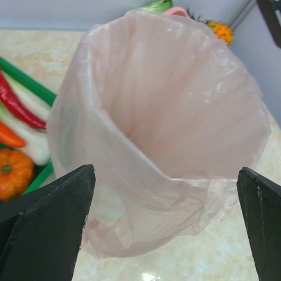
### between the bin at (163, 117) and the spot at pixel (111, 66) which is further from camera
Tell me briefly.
Farther: the bin at (163, 117)

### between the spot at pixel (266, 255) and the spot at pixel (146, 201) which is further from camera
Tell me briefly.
Farther: the spot at pixel (146, 201)

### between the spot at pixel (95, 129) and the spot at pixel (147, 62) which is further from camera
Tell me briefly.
Farther: the spot at pixel (147, 62)

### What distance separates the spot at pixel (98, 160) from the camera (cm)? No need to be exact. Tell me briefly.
Approximately 25 centimetres.

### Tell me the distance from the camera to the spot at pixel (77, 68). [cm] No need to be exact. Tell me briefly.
About 23 centimetres from the camera.

